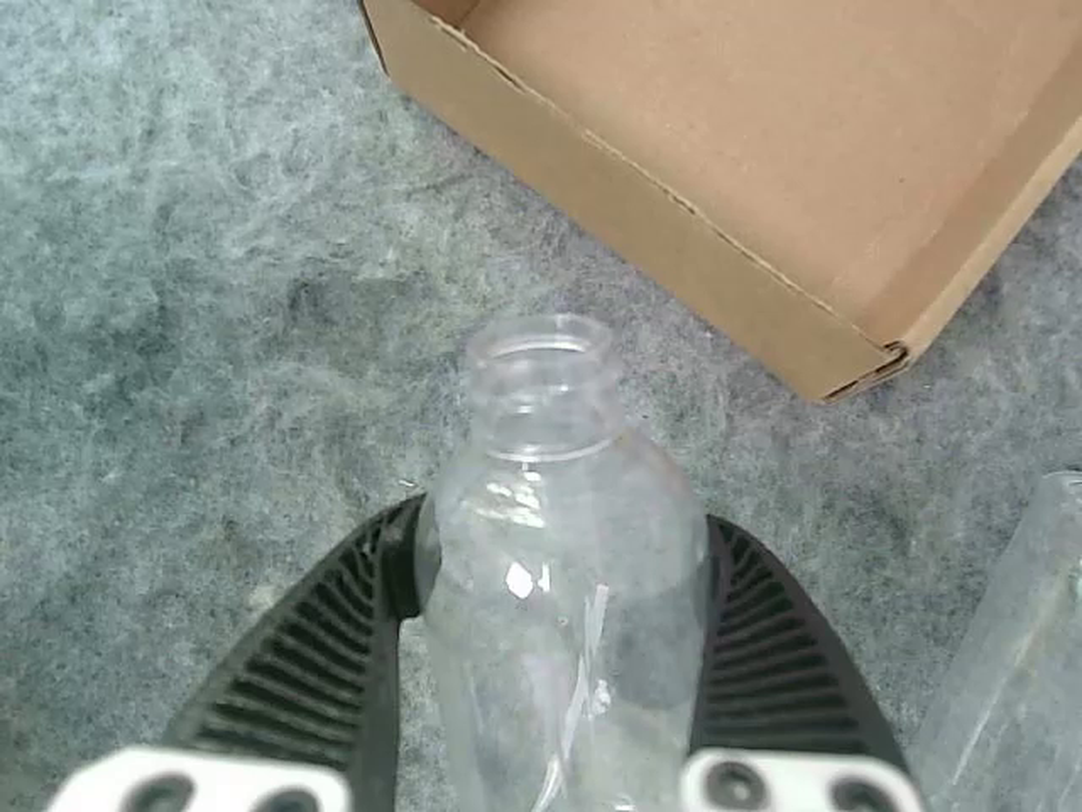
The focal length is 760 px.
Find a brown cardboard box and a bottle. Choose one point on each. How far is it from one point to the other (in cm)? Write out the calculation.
Brown cardboard box: pixel (820, 168), depth ≈ 21.3 cm
Bottle: pixel (562, 533), depth ≈ 12.4 cm
Offset across the image ≈ 11.3 cm
Depth offset = 21.3 - 12.4 = 8.9 cm
Straight-line distance = sqrt(offset across the image^2 + depth offset^2) = sqrt(11.3^2 + 8.9^2) = 14.4 cm
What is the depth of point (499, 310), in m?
0.210
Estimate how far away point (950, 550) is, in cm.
19.9
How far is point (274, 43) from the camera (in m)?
0.224
